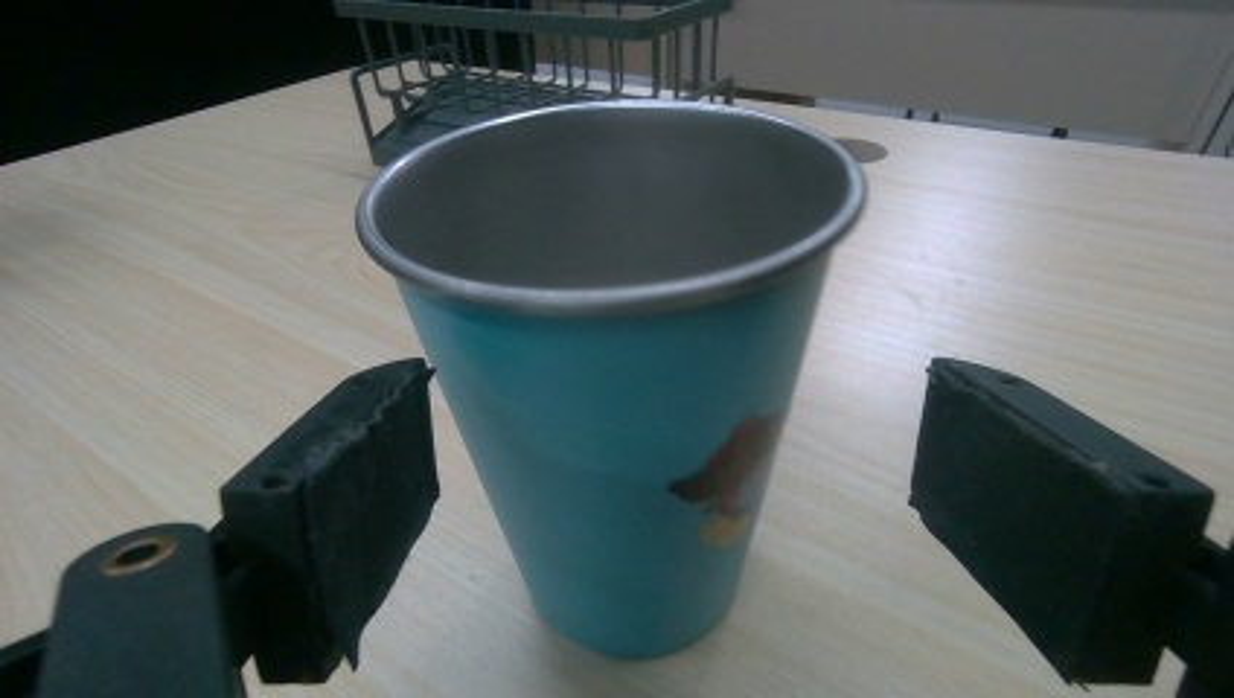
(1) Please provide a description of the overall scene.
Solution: A blue-green tapered cup with a silver rim and interior stands on a light wood-grain table, between the two dark jaws of a gripper. A reddish-brown and yellow design is partly visible on the side of the cup. Behind it sits a dark grey-green wire basket, with a pale surface in the background.
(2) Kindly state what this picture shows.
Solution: The picture shows a blue-green cup with a silver rim positioned between open black gripper jaws on a light wooden table, with a wire basket behind it.
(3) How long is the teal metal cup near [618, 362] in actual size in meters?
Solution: Around 0.100 m.
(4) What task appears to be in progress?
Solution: Apparently grasping or releasing a cup.
